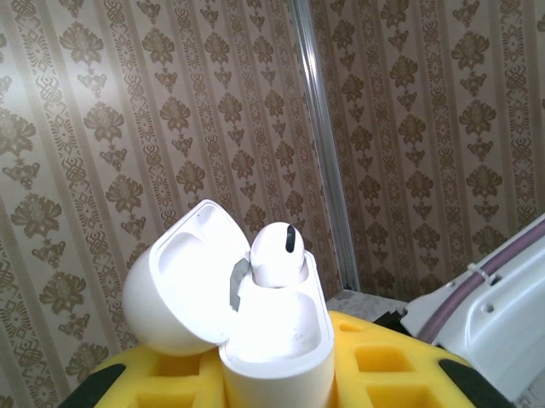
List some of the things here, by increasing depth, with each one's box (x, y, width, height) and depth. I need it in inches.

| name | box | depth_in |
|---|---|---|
| white wireless earbud | [250, 222, 55, 66] | 3.4 |
| purple hose | [416, 219, 129, 124] | 7.5 |

